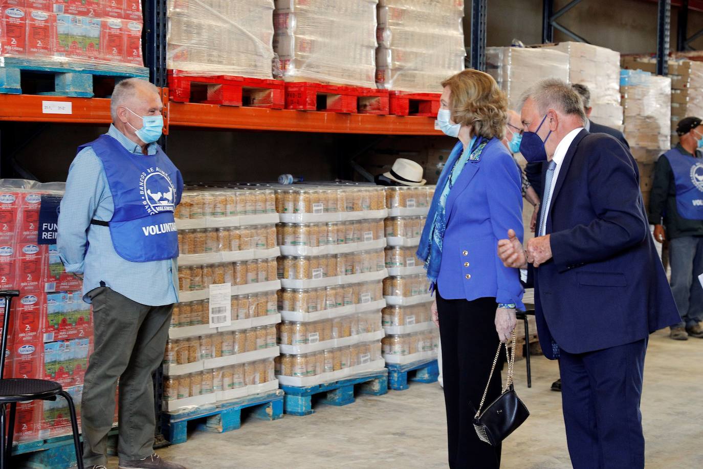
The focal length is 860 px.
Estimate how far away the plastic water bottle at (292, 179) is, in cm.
742.2
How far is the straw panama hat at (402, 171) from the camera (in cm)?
778.1
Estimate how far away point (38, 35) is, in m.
5.00
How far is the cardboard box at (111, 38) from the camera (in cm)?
535.9
